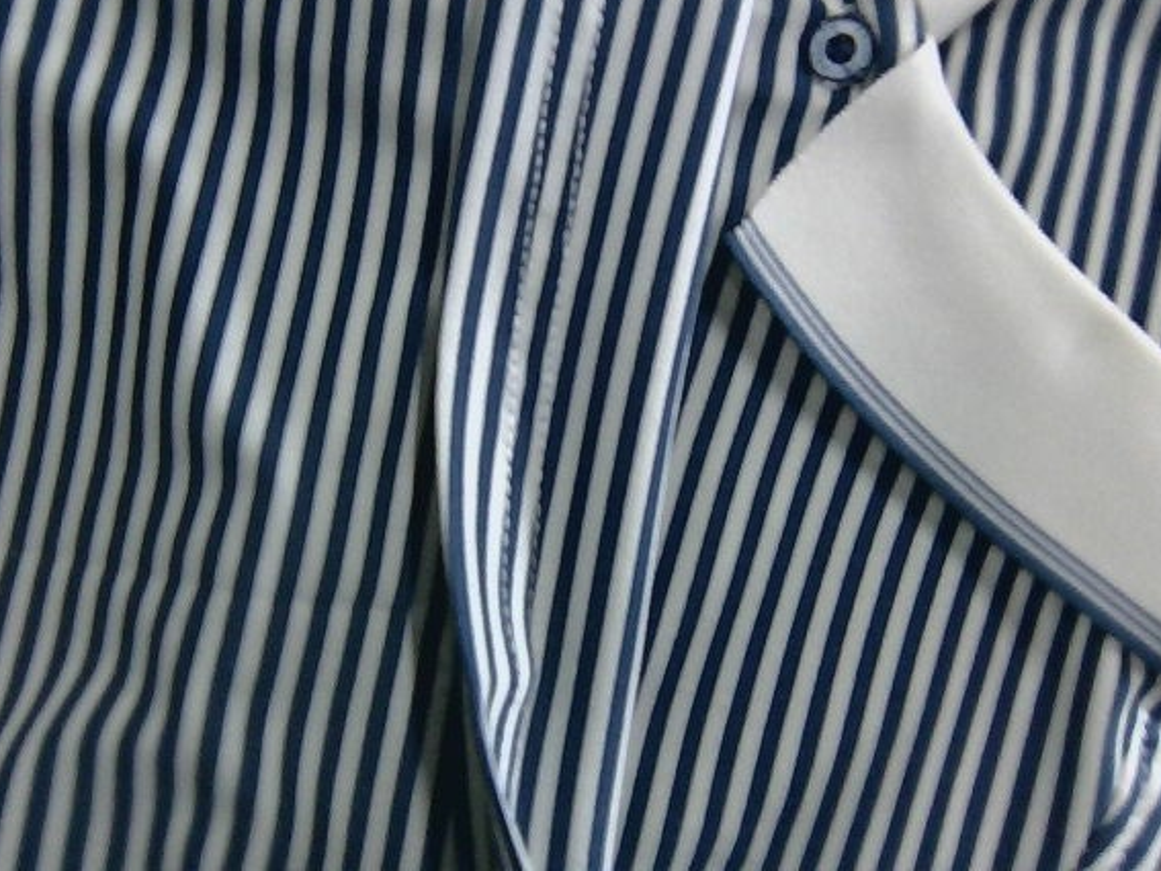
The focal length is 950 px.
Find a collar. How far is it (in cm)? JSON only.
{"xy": [967, 339], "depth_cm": 15.6}
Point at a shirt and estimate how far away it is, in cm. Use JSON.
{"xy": [512, 384], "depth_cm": 15.4}
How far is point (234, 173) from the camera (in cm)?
15.6
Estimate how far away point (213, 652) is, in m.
0.145
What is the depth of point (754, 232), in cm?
15.7
